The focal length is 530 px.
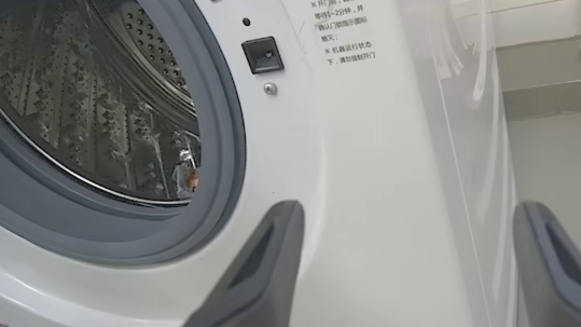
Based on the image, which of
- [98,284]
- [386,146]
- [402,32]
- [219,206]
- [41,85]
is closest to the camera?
[402,32]

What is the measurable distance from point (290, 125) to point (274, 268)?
269 mm

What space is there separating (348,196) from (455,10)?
0.180m

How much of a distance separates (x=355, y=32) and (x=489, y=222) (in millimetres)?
255

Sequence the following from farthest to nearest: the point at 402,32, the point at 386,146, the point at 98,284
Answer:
1. the point at 98,284
2. the point at 386,146
3. the point at 402,32

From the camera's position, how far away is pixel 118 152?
28.90 inches

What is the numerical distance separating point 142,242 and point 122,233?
0.040 m

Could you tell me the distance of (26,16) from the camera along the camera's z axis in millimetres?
700

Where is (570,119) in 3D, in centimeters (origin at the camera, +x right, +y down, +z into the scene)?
(53.7, -8.3, 93.7)

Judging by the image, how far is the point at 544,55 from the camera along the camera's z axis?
1035mm

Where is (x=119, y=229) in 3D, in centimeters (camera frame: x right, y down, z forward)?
(-15.2, 5.9, 51.8)

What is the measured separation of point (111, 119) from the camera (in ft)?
2.474

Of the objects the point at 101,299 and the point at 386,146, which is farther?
the point at 101,299

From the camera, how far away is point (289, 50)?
1.047ft

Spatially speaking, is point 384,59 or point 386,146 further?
point 386,146

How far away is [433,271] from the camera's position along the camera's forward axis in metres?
0.349

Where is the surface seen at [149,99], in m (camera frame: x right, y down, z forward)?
(-0.191, -0.089, 0.773)

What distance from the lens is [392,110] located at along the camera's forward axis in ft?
0.970

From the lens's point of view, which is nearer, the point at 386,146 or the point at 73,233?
the point at 386,146

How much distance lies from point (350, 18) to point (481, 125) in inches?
9.49

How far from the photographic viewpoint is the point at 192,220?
17.02 inches

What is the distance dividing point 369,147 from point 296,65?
6.7 centimetres

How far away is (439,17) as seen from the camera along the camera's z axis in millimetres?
334
